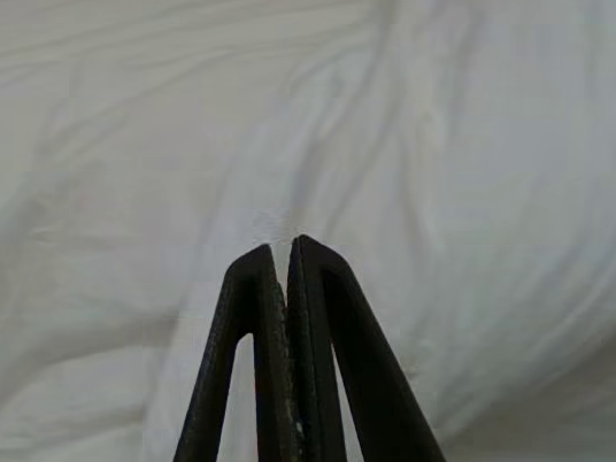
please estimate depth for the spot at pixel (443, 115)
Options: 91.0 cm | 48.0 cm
48.0 cm
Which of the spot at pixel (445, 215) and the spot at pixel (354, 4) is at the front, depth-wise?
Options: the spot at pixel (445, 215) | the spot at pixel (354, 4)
the spot at pixel (445, 215)
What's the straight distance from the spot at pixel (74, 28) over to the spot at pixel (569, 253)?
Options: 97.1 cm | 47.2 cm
47.2 cm
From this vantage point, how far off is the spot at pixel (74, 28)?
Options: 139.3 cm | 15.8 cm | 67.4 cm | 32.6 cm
67.4 cm
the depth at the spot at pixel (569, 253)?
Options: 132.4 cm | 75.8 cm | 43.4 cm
43.4 cm
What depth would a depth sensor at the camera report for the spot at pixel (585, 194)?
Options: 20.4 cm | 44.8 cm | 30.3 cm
44.8 cm
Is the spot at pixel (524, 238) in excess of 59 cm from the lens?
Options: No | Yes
No
